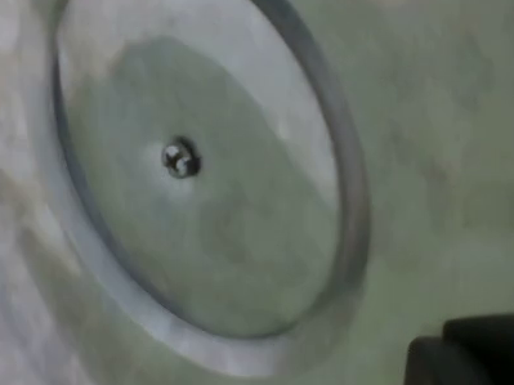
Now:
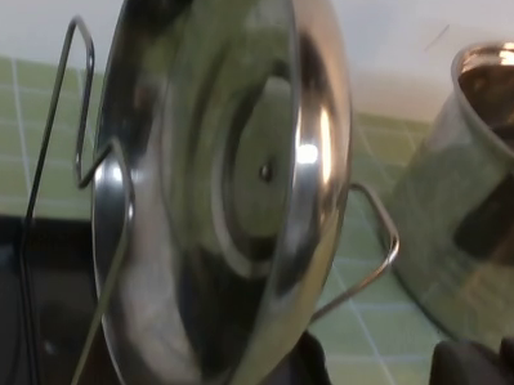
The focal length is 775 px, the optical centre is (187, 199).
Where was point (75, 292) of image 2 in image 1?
out of view
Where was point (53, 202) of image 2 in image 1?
out of view
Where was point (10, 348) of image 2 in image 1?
out of view
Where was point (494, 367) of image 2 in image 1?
on the gripper
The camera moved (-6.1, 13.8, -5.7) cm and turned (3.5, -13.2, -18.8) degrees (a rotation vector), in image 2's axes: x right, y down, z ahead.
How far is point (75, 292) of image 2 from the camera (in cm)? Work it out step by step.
Same point in image 1: out of view, so can't triangulate
Estimated depth ≈ 44.8 cm
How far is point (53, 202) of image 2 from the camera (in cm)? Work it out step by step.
Same point in image 1: out of view, so can't triangulate
Estimated depth ≈ 50.4 cm
